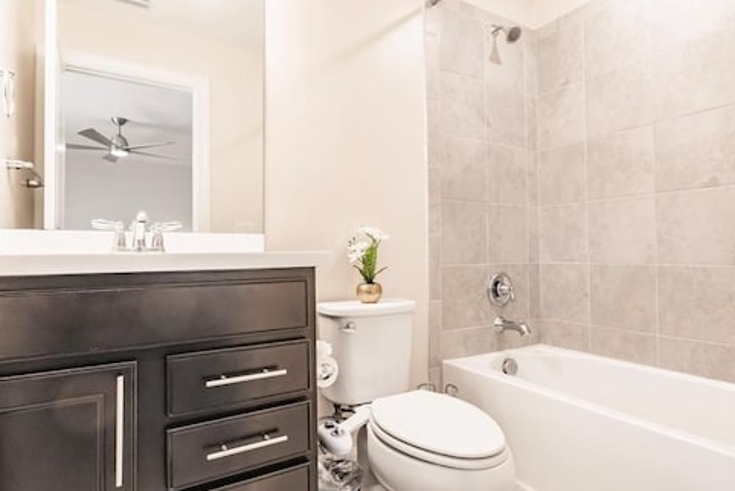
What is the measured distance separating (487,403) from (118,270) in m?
1.53

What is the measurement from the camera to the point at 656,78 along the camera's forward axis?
6.32 feet

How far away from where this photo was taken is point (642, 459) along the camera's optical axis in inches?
53.3

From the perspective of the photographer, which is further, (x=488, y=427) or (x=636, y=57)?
(x=636, y=57)

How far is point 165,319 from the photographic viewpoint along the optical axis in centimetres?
97

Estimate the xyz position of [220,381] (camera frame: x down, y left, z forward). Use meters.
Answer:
(0.31, 0.33, 1.02)

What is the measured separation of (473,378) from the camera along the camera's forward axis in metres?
1.94

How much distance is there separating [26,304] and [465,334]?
175cm

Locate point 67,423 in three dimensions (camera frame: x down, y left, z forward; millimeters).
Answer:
(340, 573, 860)

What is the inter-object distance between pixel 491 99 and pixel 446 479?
5.94ft

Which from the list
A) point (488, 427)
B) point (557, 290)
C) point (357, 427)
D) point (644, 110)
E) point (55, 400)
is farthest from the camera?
point (557, 290)

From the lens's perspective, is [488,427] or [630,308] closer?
[488,427]

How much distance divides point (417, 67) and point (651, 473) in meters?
1.78

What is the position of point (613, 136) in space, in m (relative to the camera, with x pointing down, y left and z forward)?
(-0.51, -1.14, 2.07)

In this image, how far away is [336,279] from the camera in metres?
1.82

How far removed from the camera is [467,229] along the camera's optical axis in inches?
85.4

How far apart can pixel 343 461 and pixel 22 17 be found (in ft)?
5.46

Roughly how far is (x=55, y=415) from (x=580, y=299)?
7.05ft

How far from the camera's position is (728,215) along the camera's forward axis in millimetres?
1690

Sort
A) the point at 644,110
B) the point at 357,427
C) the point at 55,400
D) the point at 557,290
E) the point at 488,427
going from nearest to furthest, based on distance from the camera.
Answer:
the point at 55,400, the point at 488,427, the point at 357,427, the point at 644,110, the point at 557,290

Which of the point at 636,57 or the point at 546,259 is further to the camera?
the point at 546,259

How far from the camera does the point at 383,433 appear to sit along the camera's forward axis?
52.0 inches

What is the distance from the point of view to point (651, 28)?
195cm
